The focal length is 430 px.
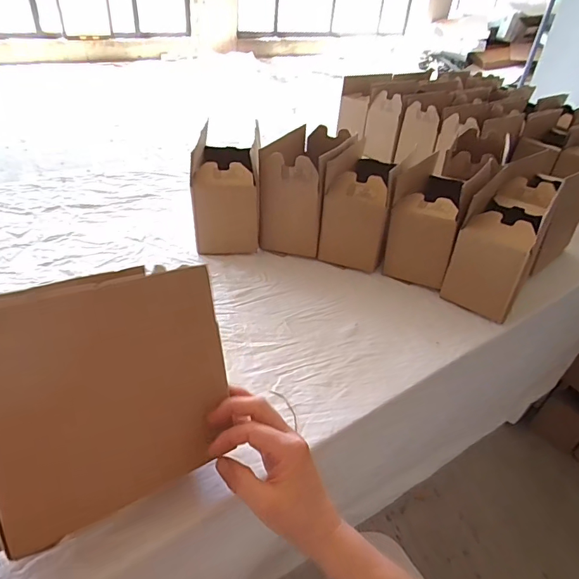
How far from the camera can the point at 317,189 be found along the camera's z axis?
72.7 cm

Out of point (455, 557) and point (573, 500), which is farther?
point (573, 500)

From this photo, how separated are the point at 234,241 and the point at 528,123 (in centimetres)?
100.2

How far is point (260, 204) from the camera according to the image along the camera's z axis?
0.767m

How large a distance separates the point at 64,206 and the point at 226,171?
1.213 feet

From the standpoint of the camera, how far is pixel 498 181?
0.813 meters

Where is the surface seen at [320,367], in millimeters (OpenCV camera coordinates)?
(42, 106, 586)

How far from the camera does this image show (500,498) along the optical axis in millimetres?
1195

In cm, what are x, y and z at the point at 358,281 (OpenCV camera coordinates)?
(12.2, -1.4, 75.7)

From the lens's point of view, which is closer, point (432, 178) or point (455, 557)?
point (432, 178)

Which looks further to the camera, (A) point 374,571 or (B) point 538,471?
(B) point 538,471

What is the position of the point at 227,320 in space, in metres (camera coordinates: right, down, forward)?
(-0.092, 0.047, 0.643)

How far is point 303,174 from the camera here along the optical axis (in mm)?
716

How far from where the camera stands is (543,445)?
51.58 inches

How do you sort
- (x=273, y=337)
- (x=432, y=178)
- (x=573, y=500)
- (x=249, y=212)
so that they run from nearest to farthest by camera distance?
(x=273, y=337) → (x=249, y=212) → (x=432, y=178) → (x=573, y=500)

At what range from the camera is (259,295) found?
2.311 feet

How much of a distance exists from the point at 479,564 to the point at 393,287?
2.562ft

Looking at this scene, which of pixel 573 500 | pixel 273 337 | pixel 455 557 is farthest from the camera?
pixel 573 500

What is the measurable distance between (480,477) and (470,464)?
0.042m

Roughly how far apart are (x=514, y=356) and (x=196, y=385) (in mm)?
933

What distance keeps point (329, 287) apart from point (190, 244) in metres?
0.273

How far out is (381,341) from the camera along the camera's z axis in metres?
0.640

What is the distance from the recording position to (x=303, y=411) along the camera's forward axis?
52.4cm
